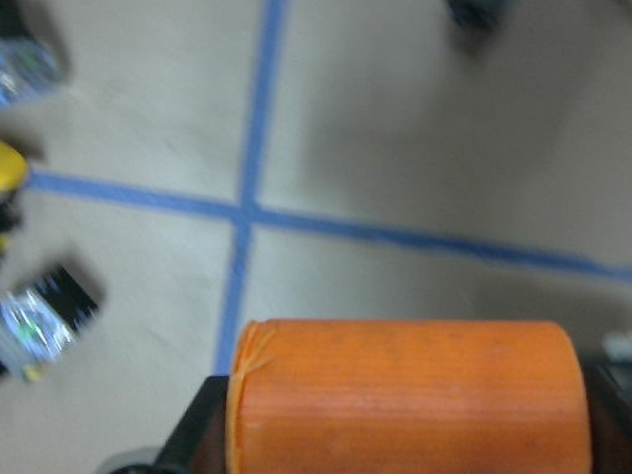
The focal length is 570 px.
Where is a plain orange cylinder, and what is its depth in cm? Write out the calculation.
Pixel: (329, 396)
Edge pixels: (228, 397), (584, 397)
Size in the image = 584 − 228 = 356 px
Actual size ≈ 8.2 cm
Depth = focal length × actual size / size in the image = 570 × 8.2 / 356 = 13.1 cm
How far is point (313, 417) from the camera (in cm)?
13.0
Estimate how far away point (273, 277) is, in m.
0.29
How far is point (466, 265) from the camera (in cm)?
29.1
